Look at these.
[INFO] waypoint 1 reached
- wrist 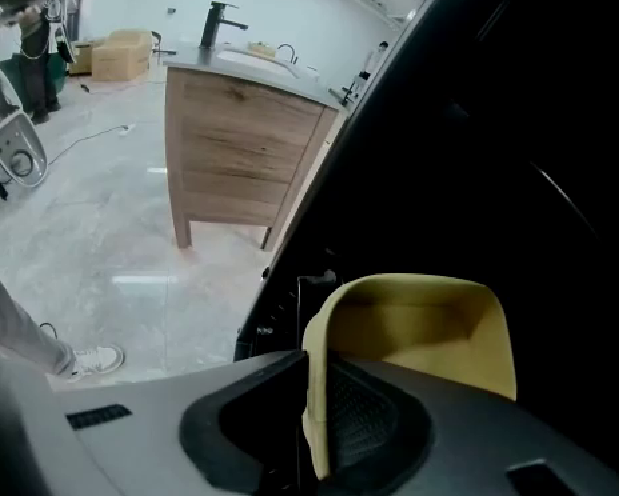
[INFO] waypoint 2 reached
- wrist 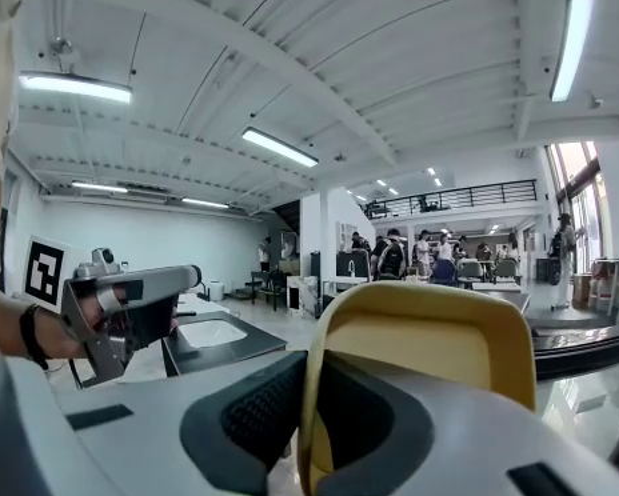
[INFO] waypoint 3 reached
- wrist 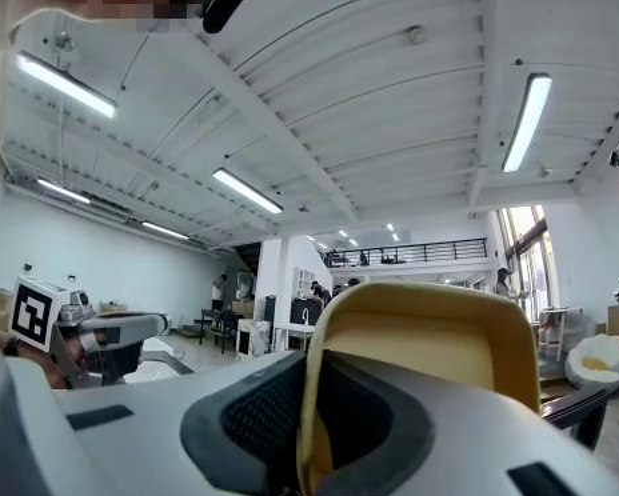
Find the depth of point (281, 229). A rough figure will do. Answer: 4379 millimeters
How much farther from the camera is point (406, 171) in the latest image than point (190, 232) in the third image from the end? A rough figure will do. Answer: 1581 millimeters
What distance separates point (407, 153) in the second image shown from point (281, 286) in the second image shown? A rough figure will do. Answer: 3937 millimeters
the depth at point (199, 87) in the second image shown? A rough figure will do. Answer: 1638 millimeters
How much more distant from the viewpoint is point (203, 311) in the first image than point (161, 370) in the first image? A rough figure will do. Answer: 197 millimeters
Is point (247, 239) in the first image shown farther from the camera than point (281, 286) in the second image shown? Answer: no
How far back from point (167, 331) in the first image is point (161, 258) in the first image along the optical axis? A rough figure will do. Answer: 159 millimeters
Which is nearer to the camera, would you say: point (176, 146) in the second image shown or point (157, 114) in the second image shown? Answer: point (157, 114) in the second image shown
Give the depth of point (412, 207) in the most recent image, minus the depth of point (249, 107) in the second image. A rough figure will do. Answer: 965 millimeters
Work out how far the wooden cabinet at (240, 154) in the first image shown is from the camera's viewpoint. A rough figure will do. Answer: 588 millimeters
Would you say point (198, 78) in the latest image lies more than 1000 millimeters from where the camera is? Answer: yes
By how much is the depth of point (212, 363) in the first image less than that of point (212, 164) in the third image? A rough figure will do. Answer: 1885 millimeters
